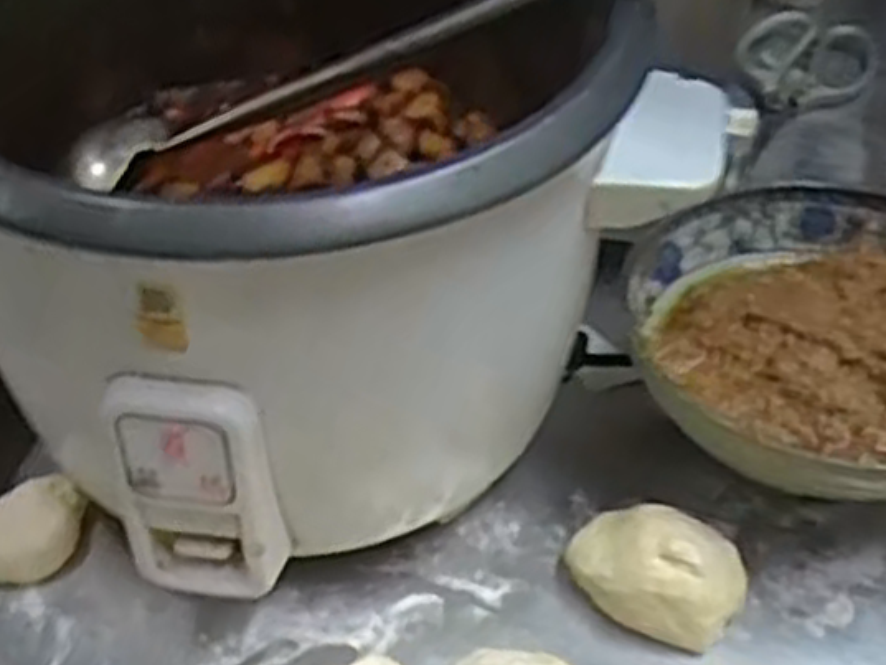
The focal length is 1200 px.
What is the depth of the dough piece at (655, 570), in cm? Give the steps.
Edges: (576, 533), (738, 614)
Actual size ≈ 8.8 cm
Size in the image = √((738 − 576)² + (614 − 533)²) = 181 px
Distance from the camera = focal length × actual size / size in the image = 1200 × 8.8 / 181 = 58.3 cm
